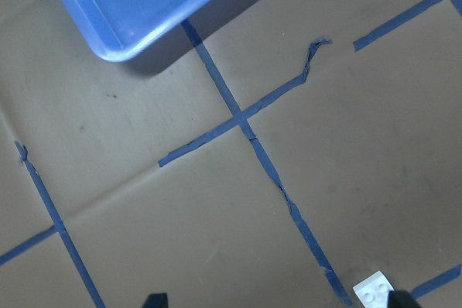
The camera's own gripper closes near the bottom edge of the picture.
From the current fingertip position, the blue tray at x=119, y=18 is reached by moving 0.157 metres left, 0.204 metres up and 0.258 metres forward.
